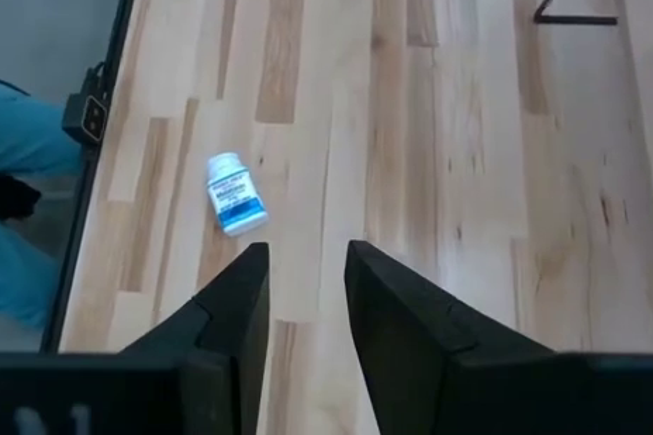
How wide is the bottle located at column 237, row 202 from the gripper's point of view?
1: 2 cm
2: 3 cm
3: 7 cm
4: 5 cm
4
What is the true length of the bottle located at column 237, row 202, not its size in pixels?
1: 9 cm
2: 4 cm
1
